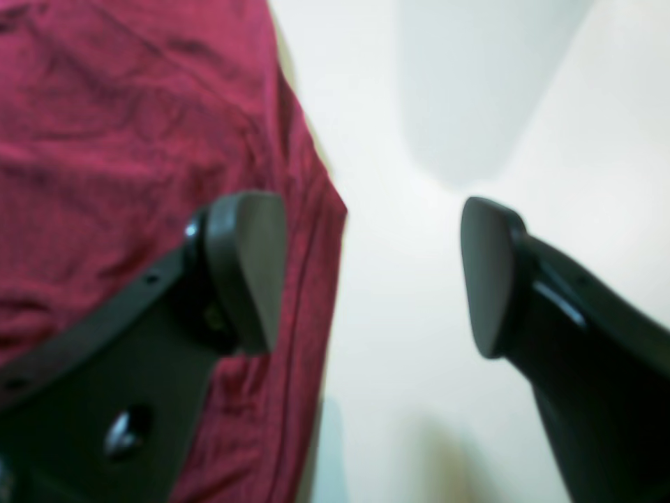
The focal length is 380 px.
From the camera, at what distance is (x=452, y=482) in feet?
0.543

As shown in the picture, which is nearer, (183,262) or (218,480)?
(183,262)

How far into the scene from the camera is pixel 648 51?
26.8cm

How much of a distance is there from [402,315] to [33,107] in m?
0.220

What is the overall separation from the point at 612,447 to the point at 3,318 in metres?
0.223

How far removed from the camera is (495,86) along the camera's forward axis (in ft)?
0.803

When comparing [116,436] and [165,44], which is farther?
[165,44]

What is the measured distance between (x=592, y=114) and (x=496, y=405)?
0.673ft

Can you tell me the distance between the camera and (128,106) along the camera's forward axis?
0.714 feet

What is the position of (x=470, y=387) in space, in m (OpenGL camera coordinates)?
(0.066, -0.066, -0.180)

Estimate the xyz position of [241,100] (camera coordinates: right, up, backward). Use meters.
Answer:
(-0.053, 0.086, -0.224)

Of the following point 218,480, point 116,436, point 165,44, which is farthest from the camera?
point 165,44

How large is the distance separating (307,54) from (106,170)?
0.132m

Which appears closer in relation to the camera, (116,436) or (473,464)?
(116,436)

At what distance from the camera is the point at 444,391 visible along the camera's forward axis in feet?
0.586

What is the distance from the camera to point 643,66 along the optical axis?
0.263 metres

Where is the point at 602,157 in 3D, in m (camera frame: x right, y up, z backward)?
(0.174, 0.061, -0.233)

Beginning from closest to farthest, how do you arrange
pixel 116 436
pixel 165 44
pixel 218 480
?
pixel 116 436, pixel 218 480, pixel 165 44

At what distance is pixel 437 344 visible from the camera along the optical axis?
0.186 m

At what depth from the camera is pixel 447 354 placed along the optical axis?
0.606 feet

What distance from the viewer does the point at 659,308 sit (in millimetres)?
199

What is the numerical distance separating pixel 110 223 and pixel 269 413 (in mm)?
120

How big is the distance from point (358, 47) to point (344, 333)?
0.181 m
